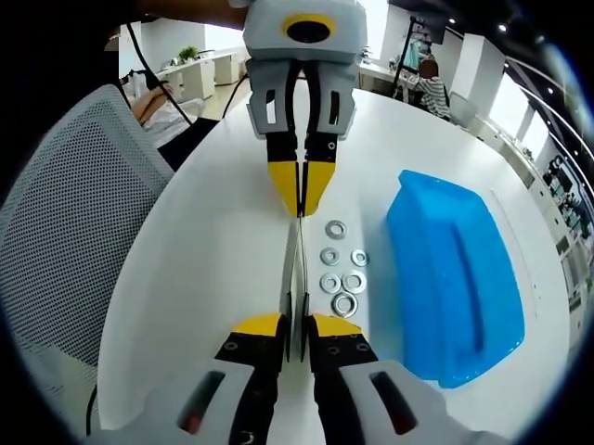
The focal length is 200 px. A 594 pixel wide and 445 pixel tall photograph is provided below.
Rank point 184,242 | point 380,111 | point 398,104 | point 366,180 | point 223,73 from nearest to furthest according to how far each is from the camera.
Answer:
point 184,242 < point 366,180 < point 380,111 < point 398,104 < point 223,73

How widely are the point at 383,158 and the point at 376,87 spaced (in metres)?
2.604

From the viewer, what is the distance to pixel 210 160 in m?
0.220

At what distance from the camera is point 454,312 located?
0.402 feet

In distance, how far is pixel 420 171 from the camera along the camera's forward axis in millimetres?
249

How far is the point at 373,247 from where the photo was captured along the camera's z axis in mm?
162

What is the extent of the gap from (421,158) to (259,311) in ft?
1.105

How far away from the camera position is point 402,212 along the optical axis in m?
0.149

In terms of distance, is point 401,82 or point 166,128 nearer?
point 166,128

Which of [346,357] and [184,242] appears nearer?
[346,357]

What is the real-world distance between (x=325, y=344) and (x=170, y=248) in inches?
5.69

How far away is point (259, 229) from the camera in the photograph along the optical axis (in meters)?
0.165

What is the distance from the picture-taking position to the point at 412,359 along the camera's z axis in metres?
0.094

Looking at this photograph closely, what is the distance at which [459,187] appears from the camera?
150mm

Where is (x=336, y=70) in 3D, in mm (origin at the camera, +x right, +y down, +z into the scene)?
(28, -113, 106)

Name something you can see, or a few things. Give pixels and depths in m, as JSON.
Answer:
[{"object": "washers", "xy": [349, 288], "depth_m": 0.138}, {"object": "container", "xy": [456, 269], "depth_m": 0.150}, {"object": "tweezers", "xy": [293, 269], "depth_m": 0.145}]

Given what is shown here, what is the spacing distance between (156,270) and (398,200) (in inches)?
8.55

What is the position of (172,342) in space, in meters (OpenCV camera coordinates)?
(-0.089, 0.082, 0.100)
